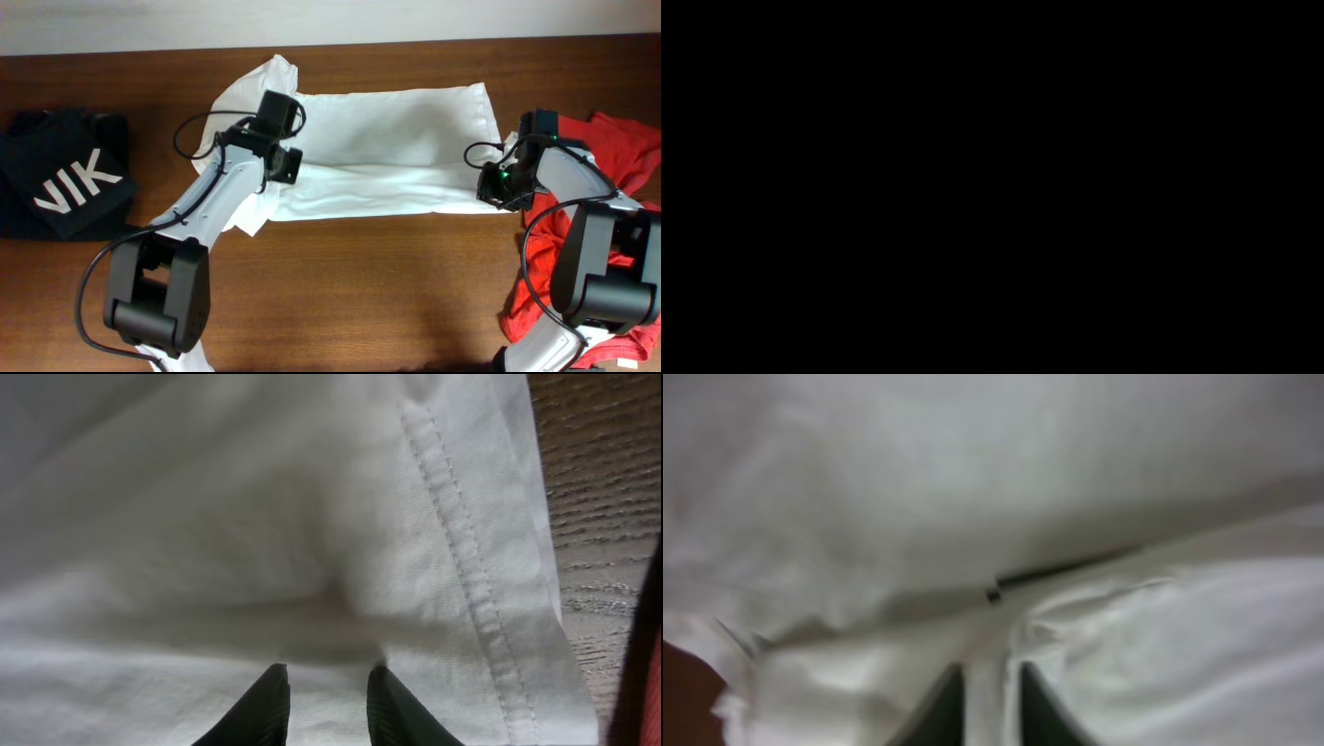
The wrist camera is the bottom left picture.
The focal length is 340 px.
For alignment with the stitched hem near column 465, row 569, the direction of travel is right.
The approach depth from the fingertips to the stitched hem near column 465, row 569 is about 9mm.
